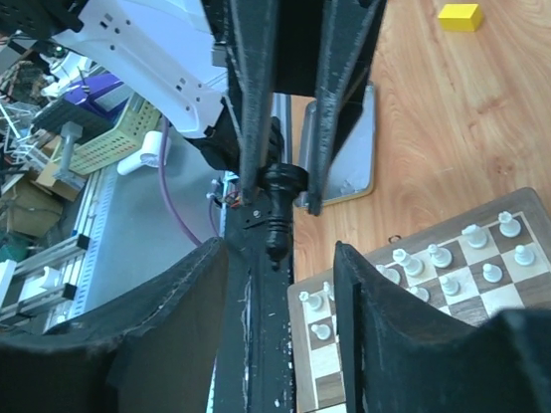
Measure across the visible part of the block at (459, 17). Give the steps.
True size ≈ 5.6 cm
Edge pixels: (439, 17), (482, 17)
Apparent size = 482 - 439 = 43 px
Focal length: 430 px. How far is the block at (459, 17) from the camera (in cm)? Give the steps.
Depth = focal length · true size / apparent size = 430 · 5.6 / 43 = 56.0 cm
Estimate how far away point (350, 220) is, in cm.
54.3
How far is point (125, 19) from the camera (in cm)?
45.3
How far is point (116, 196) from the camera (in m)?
0.94
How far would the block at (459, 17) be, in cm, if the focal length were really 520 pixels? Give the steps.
Depth = focal length · true size / apparent size = 520 · 5.6 / 43 = 67.7 cm
